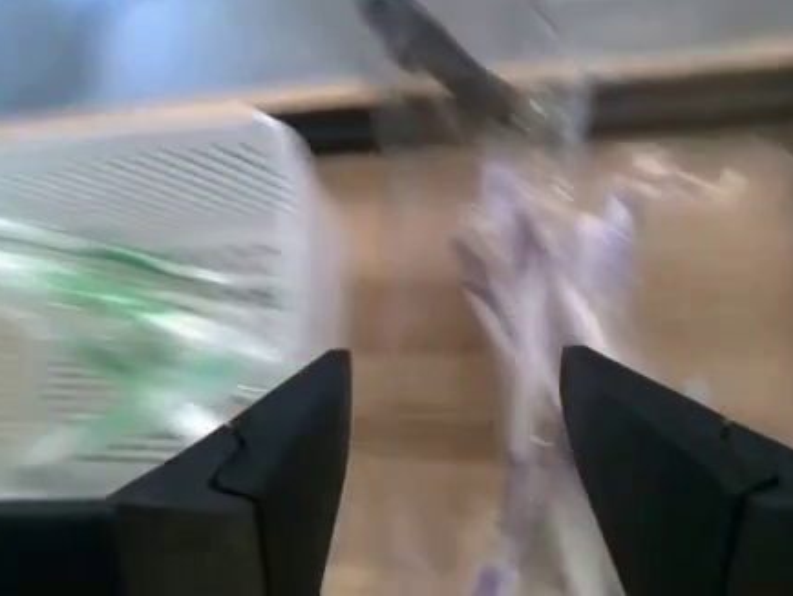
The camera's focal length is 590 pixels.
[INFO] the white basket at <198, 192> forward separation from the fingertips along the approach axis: 6 inches
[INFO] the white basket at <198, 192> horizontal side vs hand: left
